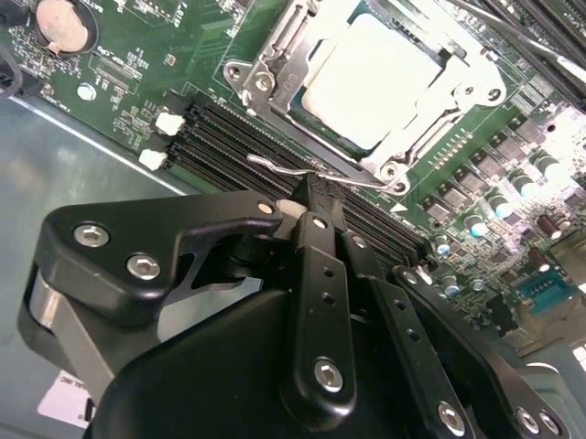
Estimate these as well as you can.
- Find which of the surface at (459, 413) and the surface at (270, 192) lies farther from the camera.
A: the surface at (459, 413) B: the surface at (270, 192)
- B
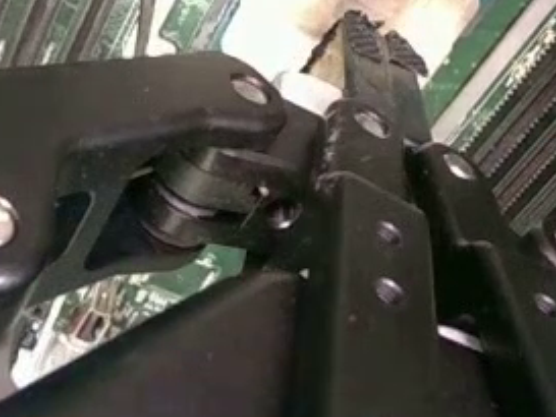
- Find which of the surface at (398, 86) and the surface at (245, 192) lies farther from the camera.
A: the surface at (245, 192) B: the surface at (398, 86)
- B
